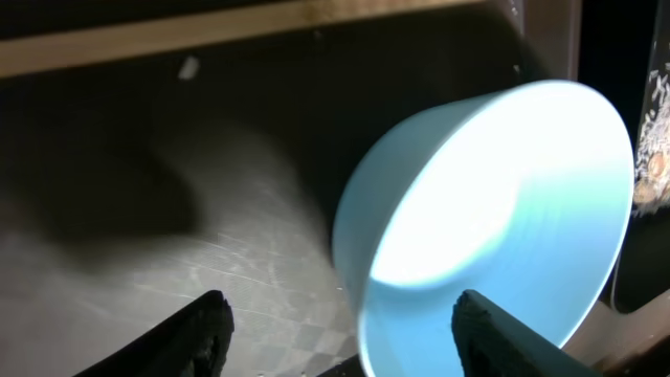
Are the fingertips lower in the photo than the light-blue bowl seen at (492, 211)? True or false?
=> True.
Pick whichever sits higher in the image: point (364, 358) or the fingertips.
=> The fingertips.
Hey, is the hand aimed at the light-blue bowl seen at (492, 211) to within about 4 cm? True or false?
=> False.
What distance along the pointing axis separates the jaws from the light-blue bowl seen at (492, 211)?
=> 0.068 m.
